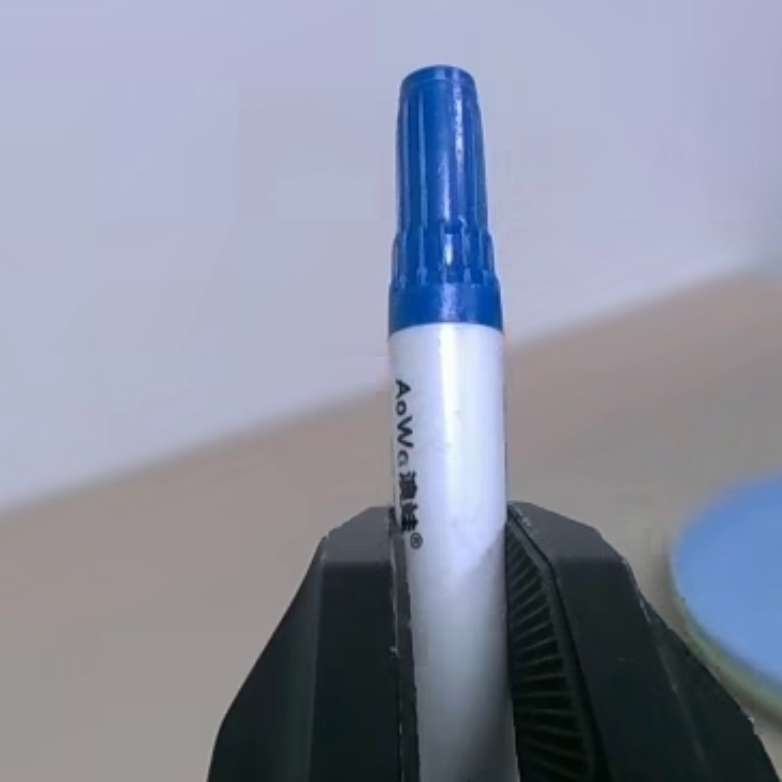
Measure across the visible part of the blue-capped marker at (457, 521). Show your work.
True size ≈ 1.2 cm
Endpoints: (399, 524), (506, 519)
Size in the image = √((506 - 399)² + (524 - 519)²) = 107 px
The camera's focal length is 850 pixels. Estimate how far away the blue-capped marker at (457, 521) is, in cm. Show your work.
Distance = focal length · true size / size in the image = 850 · 1.2 / 107 = 9.5 cm
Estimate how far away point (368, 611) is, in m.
0.071
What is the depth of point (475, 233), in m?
0.101
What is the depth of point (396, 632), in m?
0.069
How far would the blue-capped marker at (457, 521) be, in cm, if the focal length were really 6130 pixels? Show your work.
Distance = focal length · true size / size in the image = 6130 · 1.2 / 107 = 68.7 cm
